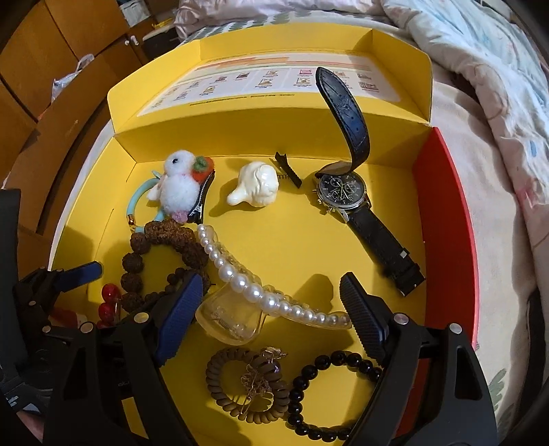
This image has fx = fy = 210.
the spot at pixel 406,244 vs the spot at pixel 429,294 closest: the spot at pixel 429,294
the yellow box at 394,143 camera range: 0.142 m
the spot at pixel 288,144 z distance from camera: 0.172 m
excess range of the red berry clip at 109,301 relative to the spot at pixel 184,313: 0.052 m
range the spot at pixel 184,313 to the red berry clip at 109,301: 0.117 m
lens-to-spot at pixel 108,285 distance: 0.141 m
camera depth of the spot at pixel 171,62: 0.239 m
